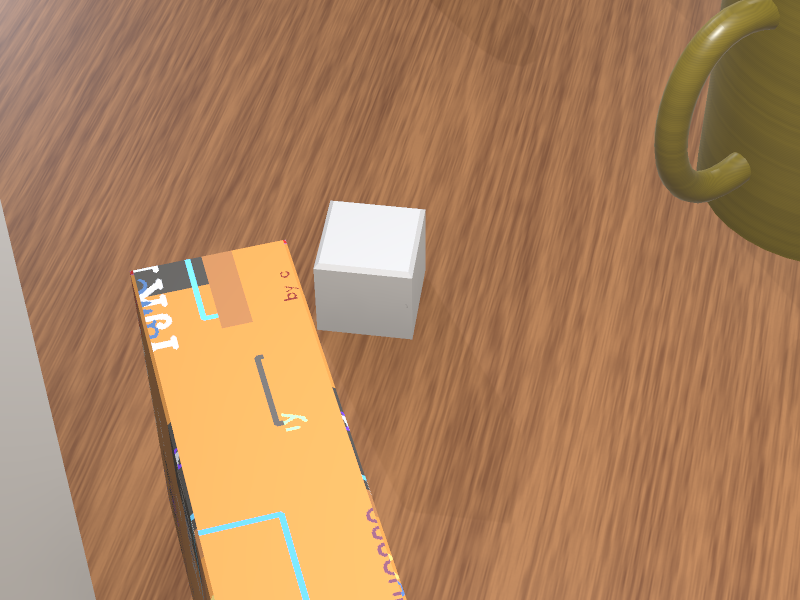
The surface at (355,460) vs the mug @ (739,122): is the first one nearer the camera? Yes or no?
yes
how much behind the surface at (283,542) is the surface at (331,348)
about 16.3 centimetres
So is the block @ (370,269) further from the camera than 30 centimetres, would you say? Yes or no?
yes
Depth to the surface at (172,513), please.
about 49.6 centimetres
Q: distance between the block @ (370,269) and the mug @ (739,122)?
about 12.4 centimetres
